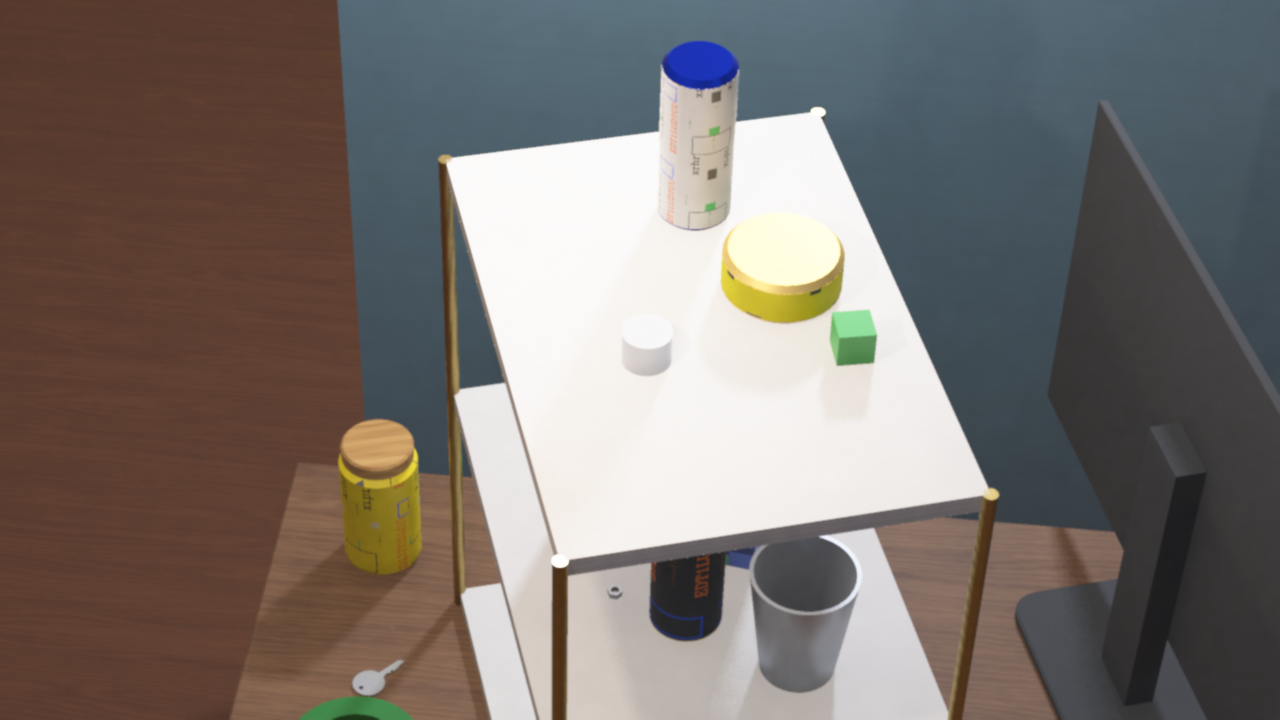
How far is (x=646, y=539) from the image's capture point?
1709mm

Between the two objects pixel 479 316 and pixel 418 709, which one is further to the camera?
pixel 479 316

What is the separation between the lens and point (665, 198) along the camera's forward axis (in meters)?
1.917

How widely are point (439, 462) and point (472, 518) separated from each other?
526mm

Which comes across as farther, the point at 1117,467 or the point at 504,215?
the point at 1117,467

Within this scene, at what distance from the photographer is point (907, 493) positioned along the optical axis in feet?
5.720

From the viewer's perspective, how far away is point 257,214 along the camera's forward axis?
3.741 metres

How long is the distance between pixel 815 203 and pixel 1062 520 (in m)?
1.015

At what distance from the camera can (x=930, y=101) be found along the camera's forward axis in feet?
8.253

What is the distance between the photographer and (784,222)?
188.4 centimetres

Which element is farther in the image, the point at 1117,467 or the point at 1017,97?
the point at 1017,97

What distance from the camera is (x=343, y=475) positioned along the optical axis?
226.4 centimetres

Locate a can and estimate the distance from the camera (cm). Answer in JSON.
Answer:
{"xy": [697, 135], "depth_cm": 186.5}

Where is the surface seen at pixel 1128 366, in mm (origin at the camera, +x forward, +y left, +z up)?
(2187, -395, -5)

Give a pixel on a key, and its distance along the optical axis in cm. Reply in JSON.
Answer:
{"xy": [373, 680], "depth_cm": 224.3}

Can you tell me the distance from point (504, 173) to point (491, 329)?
159mm

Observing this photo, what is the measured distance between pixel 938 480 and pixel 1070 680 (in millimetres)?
558

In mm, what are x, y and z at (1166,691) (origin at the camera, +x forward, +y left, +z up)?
(2245, -437, -275)

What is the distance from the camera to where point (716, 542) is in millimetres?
1716
